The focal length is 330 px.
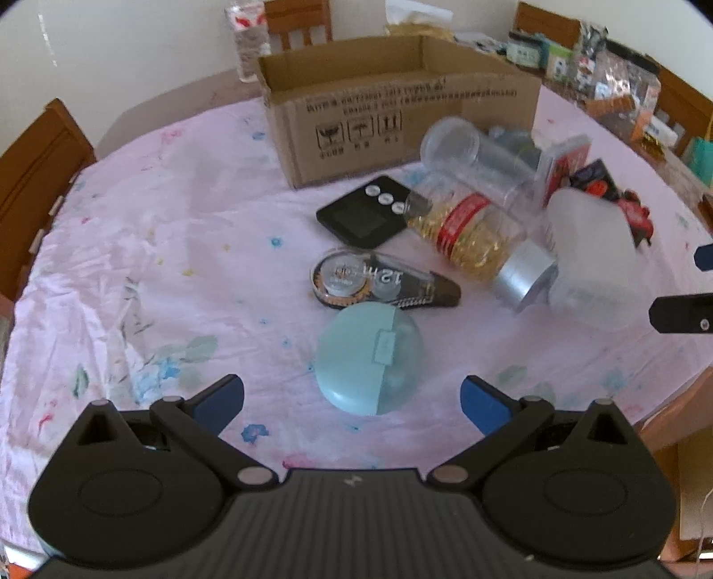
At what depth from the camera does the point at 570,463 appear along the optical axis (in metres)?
0.054

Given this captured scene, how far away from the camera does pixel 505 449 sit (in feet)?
0.217

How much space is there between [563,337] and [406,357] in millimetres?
99

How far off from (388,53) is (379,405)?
466 mm

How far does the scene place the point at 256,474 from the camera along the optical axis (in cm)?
6.0

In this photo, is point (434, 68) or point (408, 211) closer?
point (408, 211)

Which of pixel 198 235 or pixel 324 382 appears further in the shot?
pixel 198 235

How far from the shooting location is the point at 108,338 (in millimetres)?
181

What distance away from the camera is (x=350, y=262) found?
194 millimetres

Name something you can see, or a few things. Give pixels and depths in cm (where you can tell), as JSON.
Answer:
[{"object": "grey lid", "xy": [524, 275], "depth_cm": 15.1}, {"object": "correction-tape dispenser", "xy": [379, 280], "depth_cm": 18.5}, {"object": "empty cardboard box", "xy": [392, 103], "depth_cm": 21.4}, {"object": "clear tube", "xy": [477, 161]}, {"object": "mint-green oval case", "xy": [367, 358], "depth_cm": 14.6}, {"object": "black timer", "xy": [363, 216], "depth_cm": 22.1}]

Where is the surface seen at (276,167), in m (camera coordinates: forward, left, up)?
(0.278, 0.069, 0.120)

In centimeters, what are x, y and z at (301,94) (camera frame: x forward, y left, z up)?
(36.6, 6.7, 26.5)

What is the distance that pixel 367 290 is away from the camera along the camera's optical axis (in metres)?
0.184

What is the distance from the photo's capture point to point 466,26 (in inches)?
42.01

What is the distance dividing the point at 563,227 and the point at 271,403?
0.197m

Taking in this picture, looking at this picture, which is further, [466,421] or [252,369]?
[252,369]

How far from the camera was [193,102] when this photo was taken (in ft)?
1.468

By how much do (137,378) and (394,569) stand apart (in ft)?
0.612
